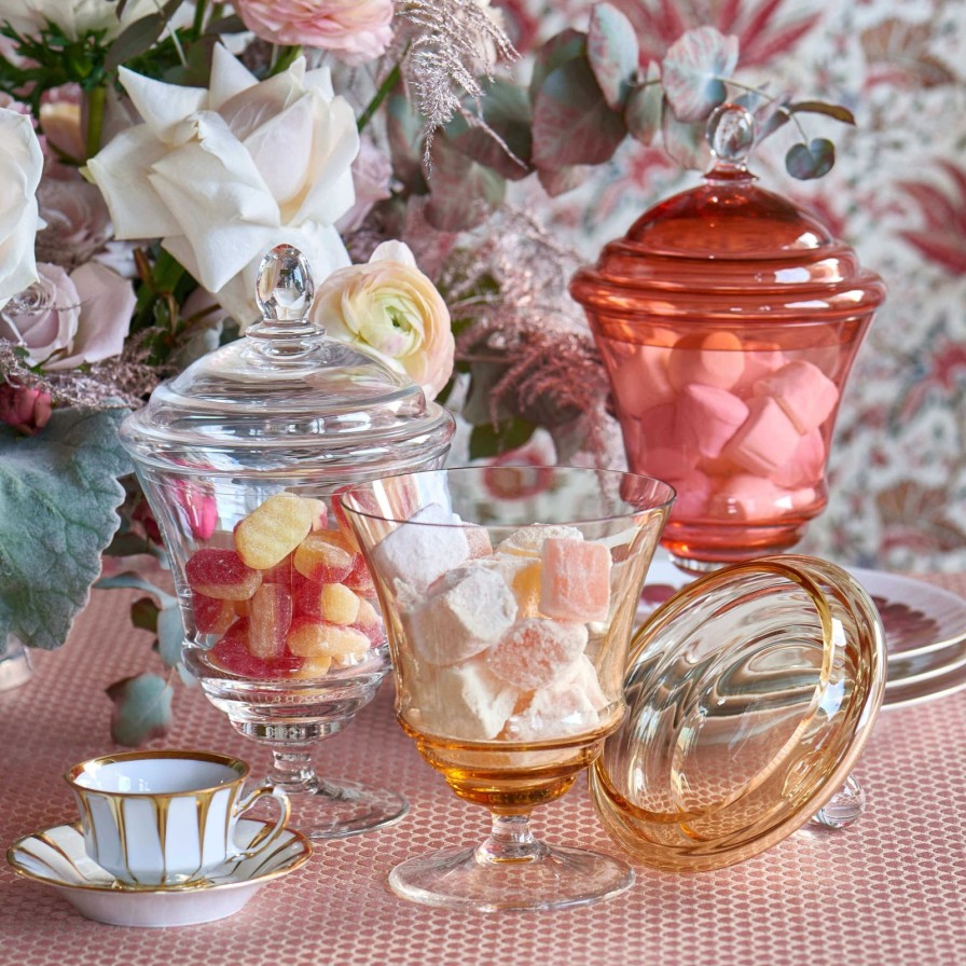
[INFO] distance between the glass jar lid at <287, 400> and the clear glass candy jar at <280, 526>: 2.0 in.
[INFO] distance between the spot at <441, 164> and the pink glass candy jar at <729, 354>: 7.1 in.
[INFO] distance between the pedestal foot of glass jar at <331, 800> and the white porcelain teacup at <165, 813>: 5.5 in.
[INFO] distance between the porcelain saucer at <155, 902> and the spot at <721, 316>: 15.7 in.
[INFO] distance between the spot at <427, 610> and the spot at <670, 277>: 12.4 in.
